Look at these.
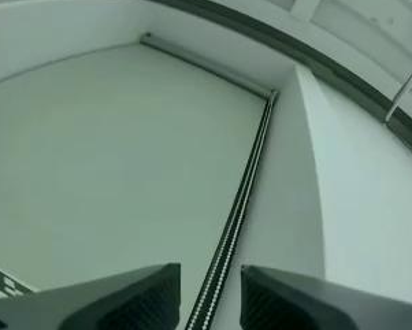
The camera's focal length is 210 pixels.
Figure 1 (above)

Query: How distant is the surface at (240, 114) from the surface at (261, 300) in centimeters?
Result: About 74.1 cm apart.
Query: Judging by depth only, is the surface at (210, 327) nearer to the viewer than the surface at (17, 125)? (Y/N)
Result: Y
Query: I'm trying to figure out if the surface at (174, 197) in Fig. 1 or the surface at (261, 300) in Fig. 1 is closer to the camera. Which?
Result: The surface at (261, 300) in Fig. 1 is closer.
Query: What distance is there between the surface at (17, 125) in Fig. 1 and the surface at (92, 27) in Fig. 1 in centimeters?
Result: ~56.3 cm
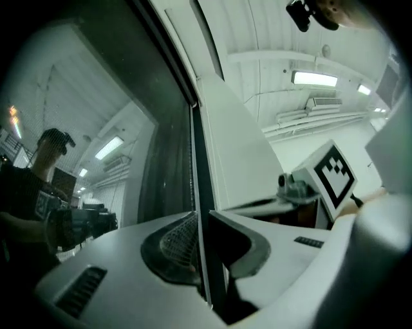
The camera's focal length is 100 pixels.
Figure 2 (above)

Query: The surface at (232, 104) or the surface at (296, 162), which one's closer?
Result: the surface at (232, 104)
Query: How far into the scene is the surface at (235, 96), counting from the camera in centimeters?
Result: I'd estimate 51.1 cm.
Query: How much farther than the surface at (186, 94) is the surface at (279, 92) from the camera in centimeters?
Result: About 88.2 cm further away.
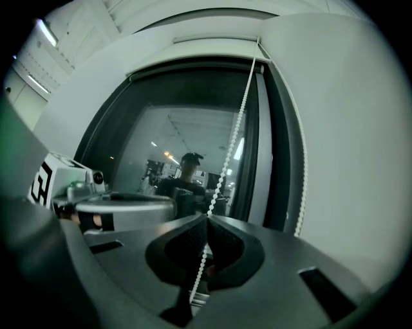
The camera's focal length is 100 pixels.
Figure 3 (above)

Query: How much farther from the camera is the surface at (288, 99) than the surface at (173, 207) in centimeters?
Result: By about 7.8 cm.
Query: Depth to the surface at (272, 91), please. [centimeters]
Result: Looks like 21.7 cm.
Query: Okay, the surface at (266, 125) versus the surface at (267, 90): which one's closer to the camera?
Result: Should be the surface at (266, 125).
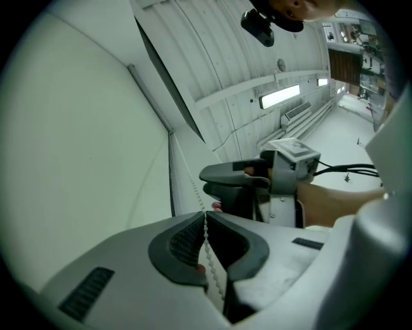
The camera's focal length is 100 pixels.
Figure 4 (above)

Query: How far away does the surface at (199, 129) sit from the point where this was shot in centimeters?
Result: Looks like 124.8 cm.
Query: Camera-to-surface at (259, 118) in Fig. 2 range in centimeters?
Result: Close to 185.7 cm.
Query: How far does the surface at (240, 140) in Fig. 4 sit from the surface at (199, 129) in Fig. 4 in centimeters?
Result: Straight line: 99.4 cm.
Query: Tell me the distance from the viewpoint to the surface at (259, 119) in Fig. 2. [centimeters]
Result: Its depth is about 188.8 cm.
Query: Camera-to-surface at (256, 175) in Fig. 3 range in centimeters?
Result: 17.5 cm from the camera.
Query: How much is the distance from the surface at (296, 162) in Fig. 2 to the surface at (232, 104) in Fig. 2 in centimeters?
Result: Roughly 212.5 cm.
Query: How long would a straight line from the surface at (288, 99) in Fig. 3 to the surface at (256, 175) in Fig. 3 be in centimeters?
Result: 21.3 cm
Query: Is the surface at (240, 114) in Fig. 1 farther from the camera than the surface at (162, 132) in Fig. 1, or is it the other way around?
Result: That would be the surface at (240, 114) in Fig. 1.
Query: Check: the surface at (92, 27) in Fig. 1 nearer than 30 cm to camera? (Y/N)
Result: N
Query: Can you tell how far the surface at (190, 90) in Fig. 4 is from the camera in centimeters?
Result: Looks like 111.1 cm.
